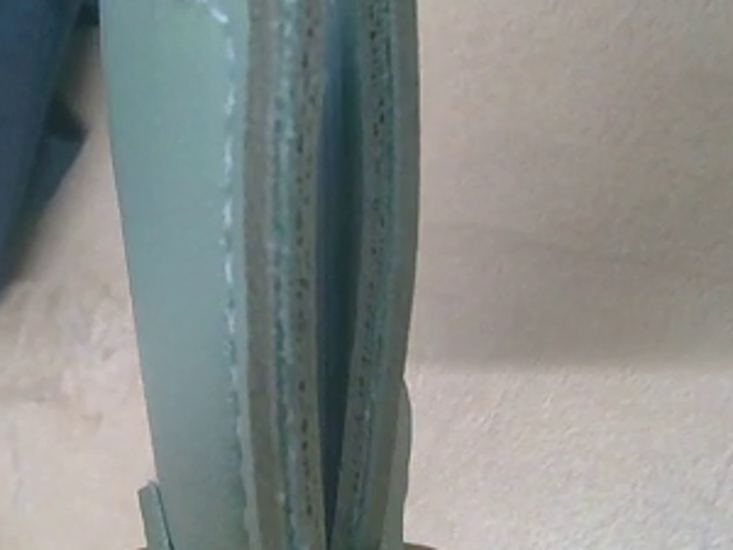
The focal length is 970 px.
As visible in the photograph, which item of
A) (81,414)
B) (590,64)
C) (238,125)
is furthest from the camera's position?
(81,414)

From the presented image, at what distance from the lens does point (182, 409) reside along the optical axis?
0.067 meters

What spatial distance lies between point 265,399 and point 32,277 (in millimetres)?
220

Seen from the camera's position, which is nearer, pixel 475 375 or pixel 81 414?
pixel 475 375

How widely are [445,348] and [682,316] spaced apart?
45 mm

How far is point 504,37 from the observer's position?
0.581 ft

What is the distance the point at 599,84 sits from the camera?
0.553 feet

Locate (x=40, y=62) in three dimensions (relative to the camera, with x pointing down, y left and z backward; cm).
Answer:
(-4.8, 7.4, -21.2)

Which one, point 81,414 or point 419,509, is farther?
point 81,414

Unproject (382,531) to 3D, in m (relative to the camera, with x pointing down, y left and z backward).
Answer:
(0.018, -0.001, -0.068)

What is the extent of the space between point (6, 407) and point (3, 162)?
3.26 inches

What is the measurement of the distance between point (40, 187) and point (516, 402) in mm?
136

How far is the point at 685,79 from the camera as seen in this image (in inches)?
6.34

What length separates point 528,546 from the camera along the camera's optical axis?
184 millimetres

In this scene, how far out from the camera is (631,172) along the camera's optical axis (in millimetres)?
167

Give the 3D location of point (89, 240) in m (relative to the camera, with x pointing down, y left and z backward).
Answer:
(-0.009, 0.072, -0.245)

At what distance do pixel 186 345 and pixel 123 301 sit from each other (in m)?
0.182

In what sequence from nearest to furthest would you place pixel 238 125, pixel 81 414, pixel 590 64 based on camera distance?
pixel 238 125 → pixel 590 64 → pixel 81 414

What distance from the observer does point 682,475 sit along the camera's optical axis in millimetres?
168

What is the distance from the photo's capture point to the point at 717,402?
163mm

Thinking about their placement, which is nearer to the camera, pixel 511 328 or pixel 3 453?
pixel 511 328

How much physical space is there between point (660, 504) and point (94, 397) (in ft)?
0.477

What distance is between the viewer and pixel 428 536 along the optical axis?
0.196m
